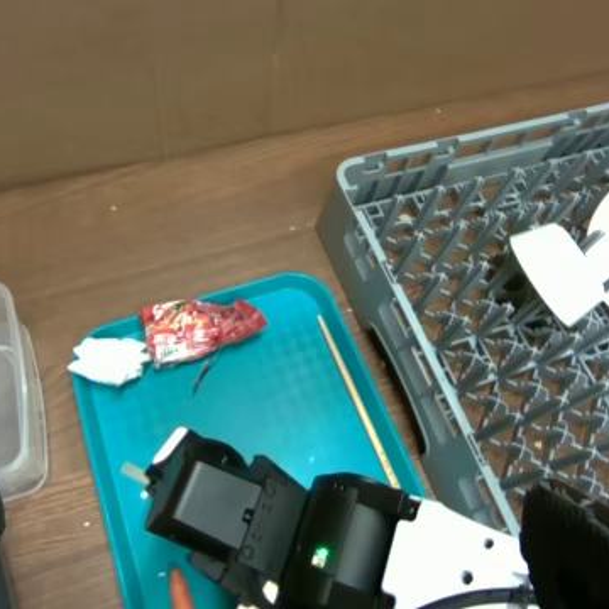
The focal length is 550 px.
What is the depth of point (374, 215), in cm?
69.2
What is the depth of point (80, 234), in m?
0.672
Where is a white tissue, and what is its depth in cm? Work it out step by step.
Location: (114, 357)
Edges: (71, 362), (146, 362)
Span in the image = 146 - 71 = 75 px
Physical span ≈ 7.5 cm
Distance = focal length * physical span / span in the image = 550 * 7.5 / 75 = 55.0 cm
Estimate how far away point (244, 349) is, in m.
0.619
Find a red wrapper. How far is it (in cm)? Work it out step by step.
Location: (192, 327)
Edges: (145, 338), (263, 314)
Span in the image = sqrt((263 - 145)^2 + (338 - 314)^2) = 120 px
Physical span ≈ 13.1 cm
Distance = focal length * physical span / span in the image = 550 * 13.1 / 120 = 60.0 cm
